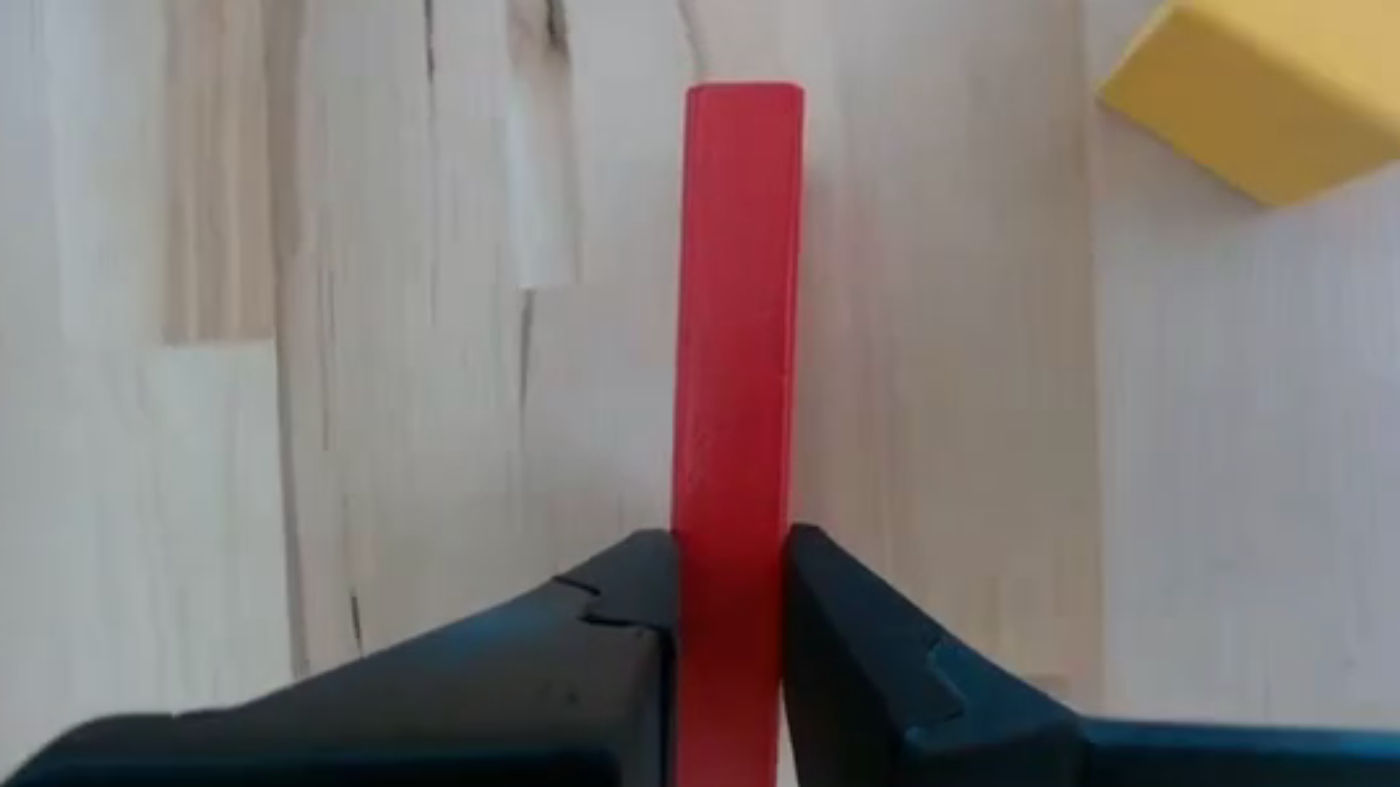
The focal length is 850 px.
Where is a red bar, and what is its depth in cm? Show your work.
Pixel: (744, 155)
Edge pixels: (676, 447), (788, 452)
Span in the image = sqrt((788 - 676)^2 + (452 - 447)^2) = 112 px
True span: about 1.3 cm
Distance from the camera = focal length * true span / span in the image = 850 * 1.3 / 112 = 9.9 cm
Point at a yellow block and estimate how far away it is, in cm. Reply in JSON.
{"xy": [1294, 63], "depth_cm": 9.2}
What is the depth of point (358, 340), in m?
0.140
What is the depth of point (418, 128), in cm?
13.7
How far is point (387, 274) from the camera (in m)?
0.139
